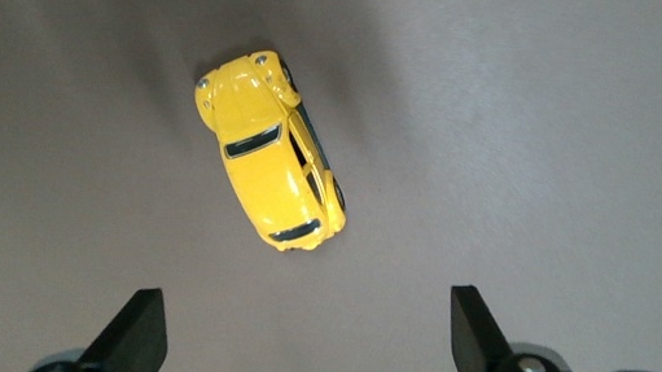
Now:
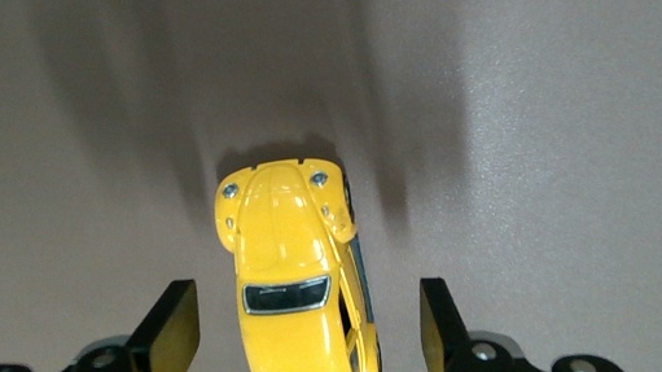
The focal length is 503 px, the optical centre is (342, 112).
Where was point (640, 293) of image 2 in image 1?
[518, 107]
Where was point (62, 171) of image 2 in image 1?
[86, 107]
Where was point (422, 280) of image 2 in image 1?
on the gripper
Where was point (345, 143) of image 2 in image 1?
[279, 40]
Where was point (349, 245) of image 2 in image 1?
[296, 109]
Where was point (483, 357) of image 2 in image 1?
on the gripper
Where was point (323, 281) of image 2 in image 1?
[276, 127]
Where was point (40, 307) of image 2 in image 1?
[89, 218]
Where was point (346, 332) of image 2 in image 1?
[302, 162]
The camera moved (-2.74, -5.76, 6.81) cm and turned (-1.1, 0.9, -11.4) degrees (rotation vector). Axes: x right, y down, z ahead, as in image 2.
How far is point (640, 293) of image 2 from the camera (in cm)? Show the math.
In image 1: (518, 107)
Lens distortion: small
Without the rotation = (518, 107) rotated by (1.1, -0.9, 11.4) degrees = (508, 131)
Disparity in y = 131 − 293 = -162 px
Pixels from centre = 131 − 112 = 19 px
Depth = (focal length × move down − pixels from centre × move ahead) ÷ disparity = (503 × (-5.76) − 19 × 6.81) ÷ (-162) = (-2897.28 − 129.39) ÷ (-162) = -3026.67 ÷ (-162) = 18.7 cm
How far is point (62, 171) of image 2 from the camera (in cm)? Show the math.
In image 1: (86, 107)
Lens distortion: small
Without the rotation = (86, 107) rotated by (1.1, -0.9, 11.4) degrees = (83, 46)
Disparity in y = 46 − 171 = -125 px
Pixels from centre = 46 − 112 = -66 px
Depth = (focal length × move down − pixels from centre × move ahead) ÷ disparity = (503 × (-5.76) − (-66) × 6.81) ÷ (-125) = (-2897.28 − (-449.46)) ÷ (-125) = -2447.82 ÷ (-125) = 19.6 cm
